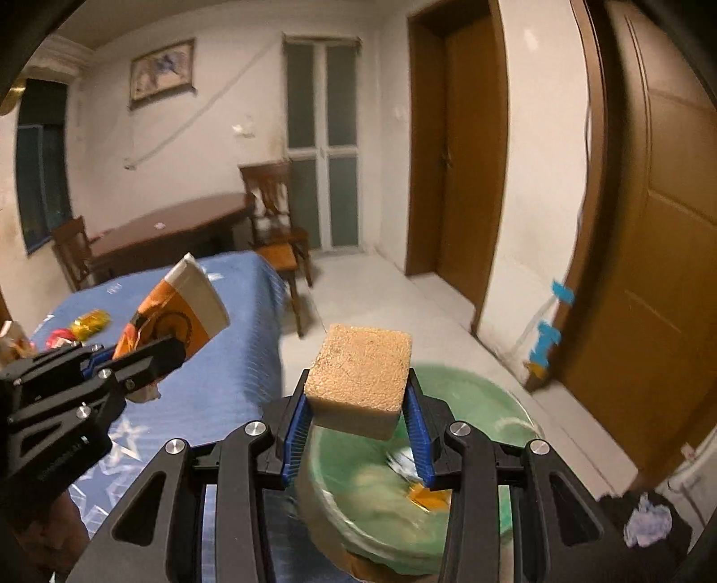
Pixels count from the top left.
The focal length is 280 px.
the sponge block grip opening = 0.037 m
